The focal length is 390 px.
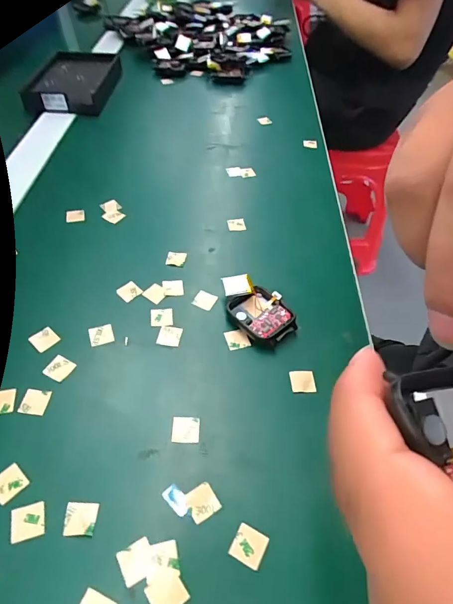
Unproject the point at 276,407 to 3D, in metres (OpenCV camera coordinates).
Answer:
(0.031, 0.065, 0.239)

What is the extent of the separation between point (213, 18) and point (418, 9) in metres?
0.376

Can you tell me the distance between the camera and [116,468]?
21.1cm

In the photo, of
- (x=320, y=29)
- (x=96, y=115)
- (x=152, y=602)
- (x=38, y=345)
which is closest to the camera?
(x=152, y=602)

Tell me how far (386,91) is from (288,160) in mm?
625

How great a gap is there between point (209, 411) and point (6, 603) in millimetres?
128

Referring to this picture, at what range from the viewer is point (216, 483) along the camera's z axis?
0.209 meters

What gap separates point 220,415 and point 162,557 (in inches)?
3.05

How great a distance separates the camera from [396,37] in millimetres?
737

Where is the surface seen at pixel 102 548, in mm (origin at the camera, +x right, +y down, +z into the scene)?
(-60, 120, 187)

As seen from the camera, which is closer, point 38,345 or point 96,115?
point 38,345

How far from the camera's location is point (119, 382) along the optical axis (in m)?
0.244

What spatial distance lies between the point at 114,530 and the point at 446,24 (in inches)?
39.78

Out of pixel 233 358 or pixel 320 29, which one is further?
pixel 320 29

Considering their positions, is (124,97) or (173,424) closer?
(173,424)

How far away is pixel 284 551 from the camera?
7.51 inches

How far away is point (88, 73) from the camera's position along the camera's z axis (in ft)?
1.671

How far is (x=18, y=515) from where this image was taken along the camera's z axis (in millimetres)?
194

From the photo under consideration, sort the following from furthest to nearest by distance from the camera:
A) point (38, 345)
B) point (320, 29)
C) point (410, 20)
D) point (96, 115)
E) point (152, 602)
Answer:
point (320, 29), point (410, 20), point (96, 115), point (38, 345), point (152, 602)

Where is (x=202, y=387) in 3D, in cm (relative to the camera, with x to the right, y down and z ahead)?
(-1.5, 5.4, 24.4)

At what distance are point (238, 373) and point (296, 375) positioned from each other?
0.126ft

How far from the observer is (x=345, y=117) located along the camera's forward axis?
36.06 inches

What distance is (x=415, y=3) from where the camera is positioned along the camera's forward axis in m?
0.703
